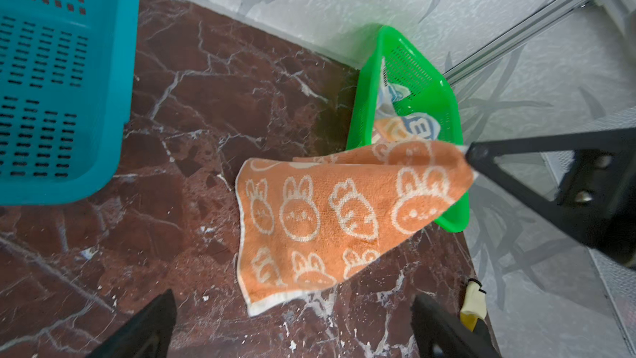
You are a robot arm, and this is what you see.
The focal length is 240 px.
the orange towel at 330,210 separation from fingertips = 14.7cm.
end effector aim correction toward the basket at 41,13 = 27.9cm to the left / 11.1cm up.
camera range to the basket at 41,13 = 27.5cm.
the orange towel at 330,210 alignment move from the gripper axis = 4.0cm to the right / 5.1cm down.
